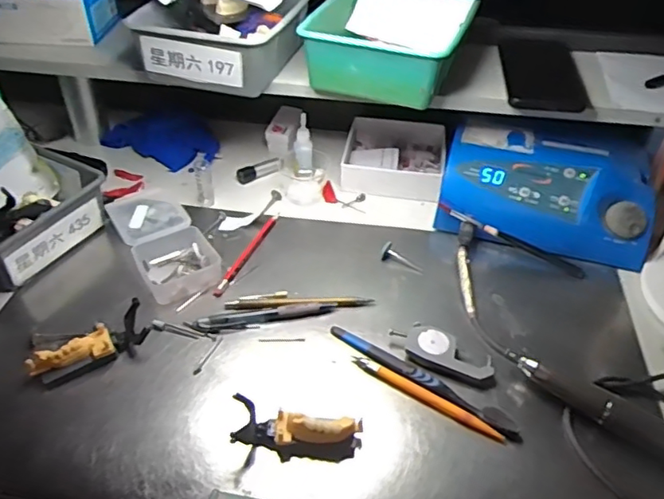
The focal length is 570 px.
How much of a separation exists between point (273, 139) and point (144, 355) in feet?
1.254

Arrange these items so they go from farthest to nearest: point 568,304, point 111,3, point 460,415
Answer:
point 111,3 > point 568,304 > point 460,415

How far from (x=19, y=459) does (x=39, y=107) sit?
0.457 metres

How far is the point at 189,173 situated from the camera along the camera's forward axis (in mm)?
734

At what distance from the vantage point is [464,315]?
0.568 m

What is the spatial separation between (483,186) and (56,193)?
0.480 m

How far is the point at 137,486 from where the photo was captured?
0.422 meters

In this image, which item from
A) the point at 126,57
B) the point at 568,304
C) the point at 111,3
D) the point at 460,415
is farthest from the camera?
the point at 111,3

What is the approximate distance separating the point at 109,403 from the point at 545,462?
1.172 ft

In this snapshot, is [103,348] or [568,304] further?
[568,304]

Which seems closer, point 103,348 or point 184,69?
point 103,348

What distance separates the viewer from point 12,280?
54.9 cm

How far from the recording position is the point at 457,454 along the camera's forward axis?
45.2cm

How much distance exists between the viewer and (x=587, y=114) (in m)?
0.615

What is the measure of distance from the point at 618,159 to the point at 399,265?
27.8 centimetres

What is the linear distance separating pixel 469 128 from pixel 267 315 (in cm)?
33.5

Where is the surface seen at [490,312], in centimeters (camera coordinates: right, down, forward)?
(15.6, 6.2, 57.2)

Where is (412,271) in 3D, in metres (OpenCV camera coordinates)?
(0.085, 0.024, 0.615)

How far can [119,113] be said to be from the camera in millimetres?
796

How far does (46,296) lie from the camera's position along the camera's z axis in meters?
0.580

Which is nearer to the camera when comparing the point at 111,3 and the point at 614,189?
the point at 614,189

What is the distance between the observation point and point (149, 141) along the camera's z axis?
30.43 inches

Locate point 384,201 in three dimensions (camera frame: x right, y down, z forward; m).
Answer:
(0.064, -0.060, 0.718)
